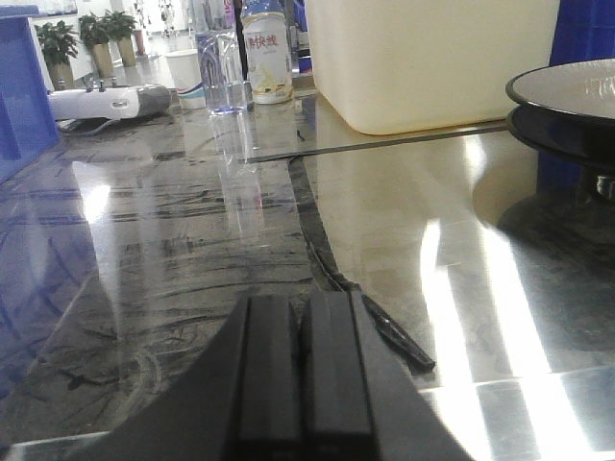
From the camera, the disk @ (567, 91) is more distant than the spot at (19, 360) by 14.2 cm.
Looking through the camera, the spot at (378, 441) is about 6.7 cm away.
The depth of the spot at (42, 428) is 20.2 cm.
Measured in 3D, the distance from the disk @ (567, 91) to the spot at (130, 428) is 41.9 cm.
